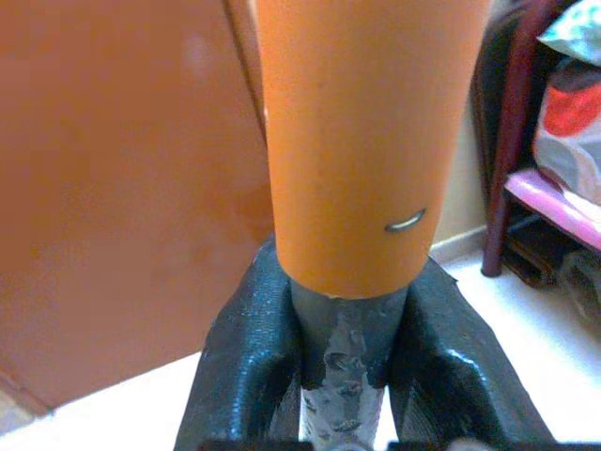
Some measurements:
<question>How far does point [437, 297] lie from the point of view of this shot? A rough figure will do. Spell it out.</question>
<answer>Seven centimetres.</answer>
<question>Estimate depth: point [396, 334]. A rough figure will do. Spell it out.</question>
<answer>Seven centimetres.</answer>
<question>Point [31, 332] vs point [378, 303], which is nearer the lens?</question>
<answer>Point [378, 303].</answer>
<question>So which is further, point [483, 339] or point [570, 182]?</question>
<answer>Point [570, 182].</answer>
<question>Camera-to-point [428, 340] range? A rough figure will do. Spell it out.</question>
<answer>Six centimetres.</answer>
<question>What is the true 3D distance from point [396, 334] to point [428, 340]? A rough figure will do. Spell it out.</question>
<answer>One centimetre.</answer>
